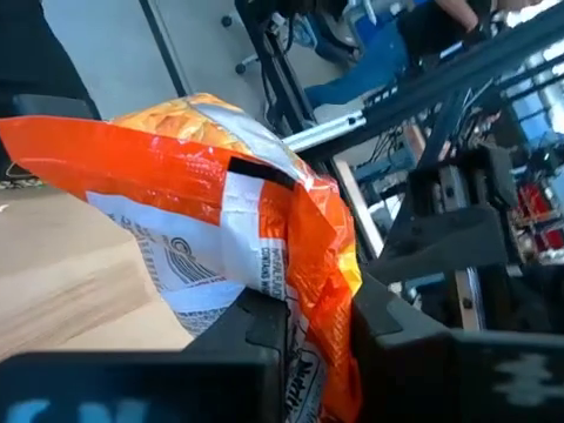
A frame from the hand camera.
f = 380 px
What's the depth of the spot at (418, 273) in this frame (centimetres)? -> 18.8
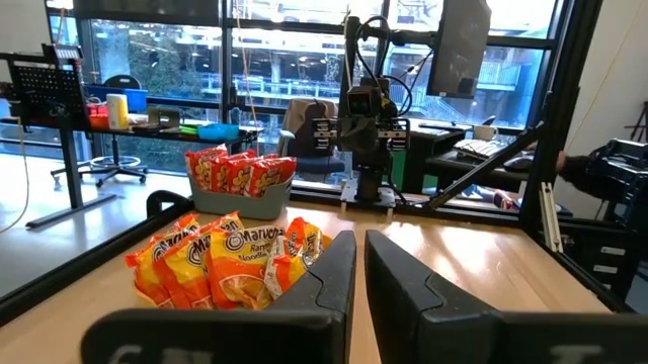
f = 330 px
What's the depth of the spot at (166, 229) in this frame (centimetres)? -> 58.0
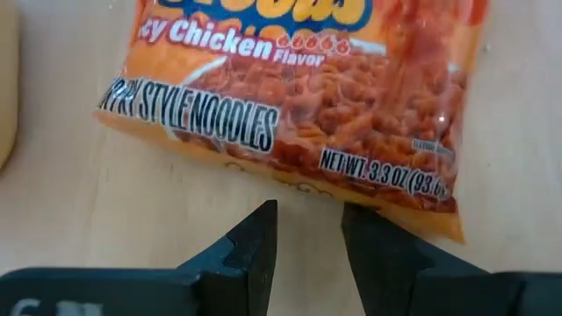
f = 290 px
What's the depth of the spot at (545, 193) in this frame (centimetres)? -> 9.7
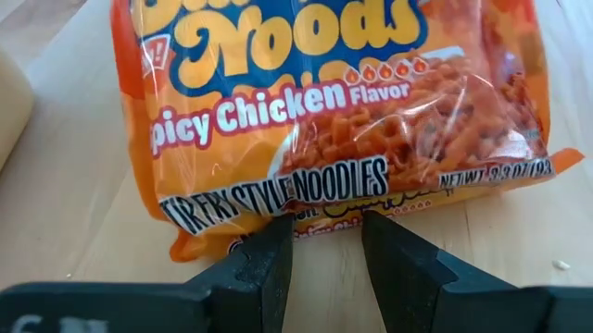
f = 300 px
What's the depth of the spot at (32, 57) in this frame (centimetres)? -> 16.8
